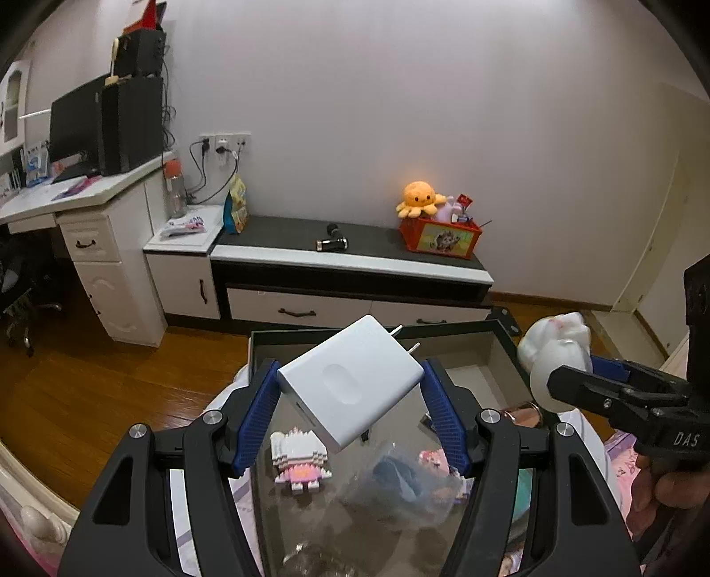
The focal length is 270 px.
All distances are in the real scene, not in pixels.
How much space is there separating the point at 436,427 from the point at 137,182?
1116 mm

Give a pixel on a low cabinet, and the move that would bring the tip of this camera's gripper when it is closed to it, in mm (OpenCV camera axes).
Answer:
[351,266], offset (11, -125, 861)

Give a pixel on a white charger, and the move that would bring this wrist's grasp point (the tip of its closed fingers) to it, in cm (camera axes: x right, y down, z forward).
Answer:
[351, 384], offset (0.1, 0.0, -3.2)

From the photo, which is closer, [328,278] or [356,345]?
[356,345]

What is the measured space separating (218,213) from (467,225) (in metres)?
1.123

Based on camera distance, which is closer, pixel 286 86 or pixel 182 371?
pixel 286 86

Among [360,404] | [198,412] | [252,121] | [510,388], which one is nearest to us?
[360,404]

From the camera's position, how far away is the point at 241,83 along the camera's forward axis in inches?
32.40

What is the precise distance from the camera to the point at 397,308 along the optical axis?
1130 mm

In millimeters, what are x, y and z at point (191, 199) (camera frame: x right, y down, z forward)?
(-751, -441, 1098)

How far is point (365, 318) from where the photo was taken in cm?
12.0

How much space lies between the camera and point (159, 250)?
853 mm

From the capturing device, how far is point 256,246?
1.003 metres

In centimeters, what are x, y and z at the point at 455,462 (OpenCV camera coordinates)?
(3.3, 5.2, 6.7)

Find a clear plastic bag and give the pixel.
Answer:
[395, 484]

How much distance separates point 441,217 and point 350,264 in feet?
1.489

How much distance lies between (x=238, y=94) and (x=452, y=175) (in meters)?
1.042

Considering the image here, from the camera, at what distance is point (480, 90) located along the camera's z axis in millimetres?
889

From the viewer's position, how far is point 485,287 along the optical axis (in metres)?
1.114

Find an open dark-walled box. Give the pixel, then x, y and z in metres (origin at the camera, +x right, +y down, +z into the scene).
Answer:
(502, 337), at (0.185, 0.056, 0.289)

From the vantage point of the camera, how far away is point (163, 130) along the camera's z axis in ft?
2.705
